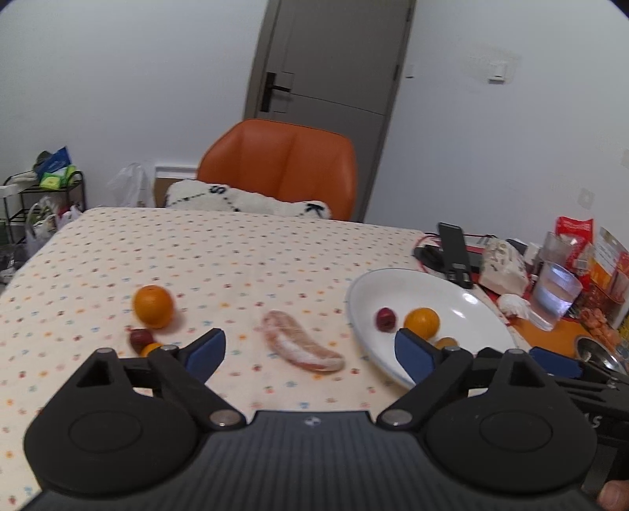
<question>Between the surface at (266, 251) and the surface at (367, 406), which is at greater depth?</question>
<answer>surface at (266, 251)</answer>
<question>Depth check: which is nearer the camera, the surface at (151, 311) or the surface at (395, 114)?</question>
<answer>surface at (151, 311)</answer>
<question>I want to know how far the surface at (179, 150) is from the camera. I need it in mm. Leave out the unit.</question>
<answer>1496</answer>
